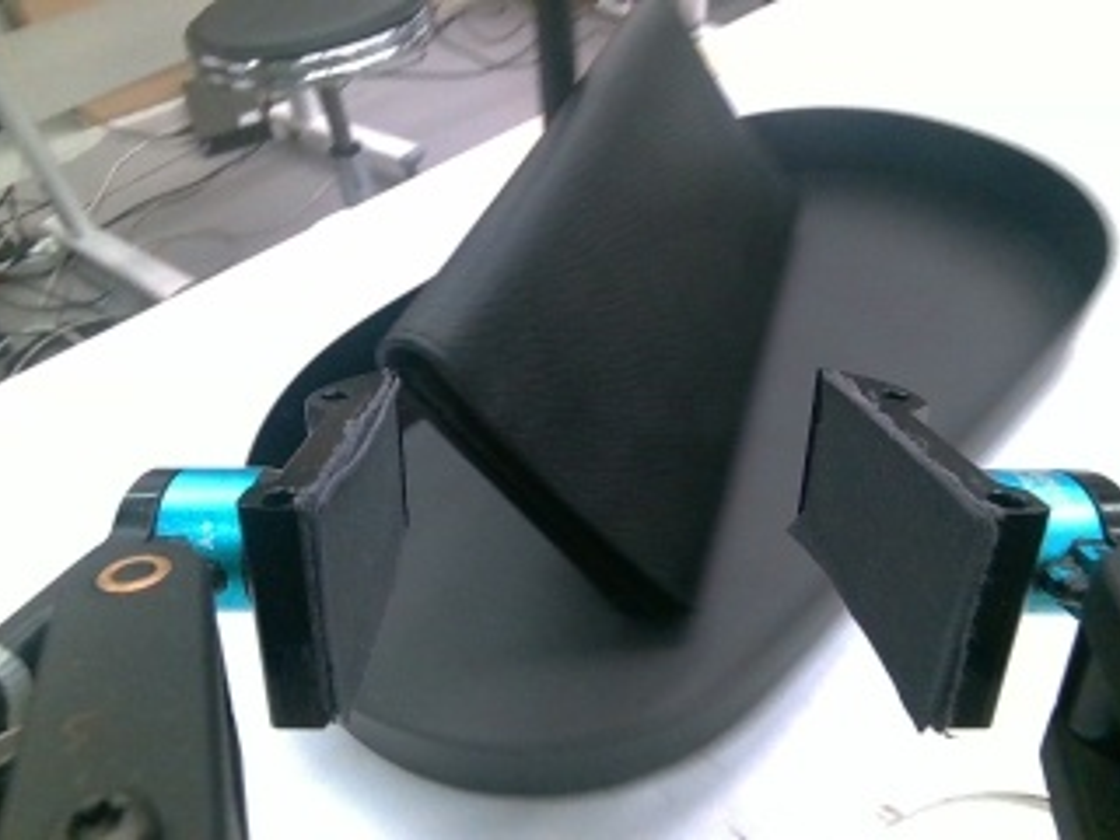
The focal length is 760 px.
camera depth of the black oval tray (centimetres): 27.8
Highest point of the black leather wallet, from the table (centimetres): 8.3
